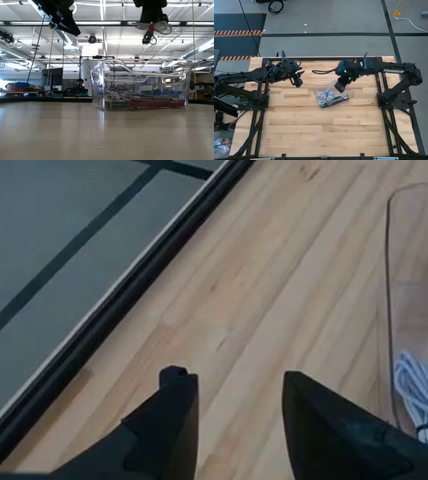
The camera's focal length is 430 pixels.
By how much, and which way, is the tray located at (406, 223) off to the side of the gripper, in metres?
0.207 to the right

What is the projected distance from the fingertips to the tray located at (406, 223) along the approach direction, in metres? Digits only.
0.388

